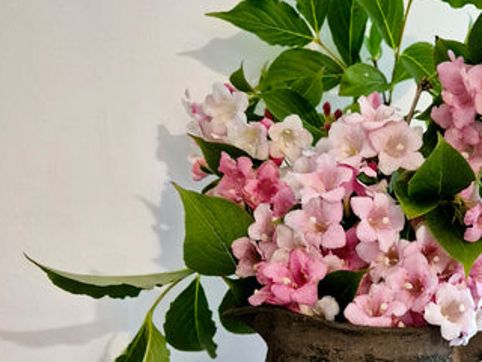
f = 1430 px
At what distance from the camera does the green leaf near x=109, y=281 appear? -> ~77.1 cm.
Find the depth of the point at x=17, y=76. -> ~85.9 cm.
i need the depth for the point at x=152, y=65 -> ~88.7 cm.
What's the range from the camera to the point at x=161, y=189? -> ~90.8 cm.
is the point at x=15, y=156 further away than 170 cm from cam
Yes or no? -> No.
